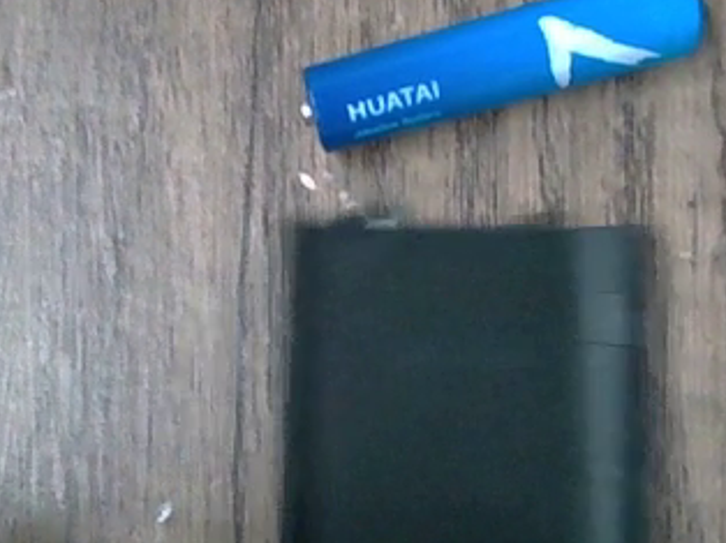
### After a vertical flip (top swapped with bottom), which half of the image would the blue battery at (632, 21) be in, right or left?
Right

### If this photo were flipped horizontally, which side would the blue battery at (632, 21) be on, right or left?
Left

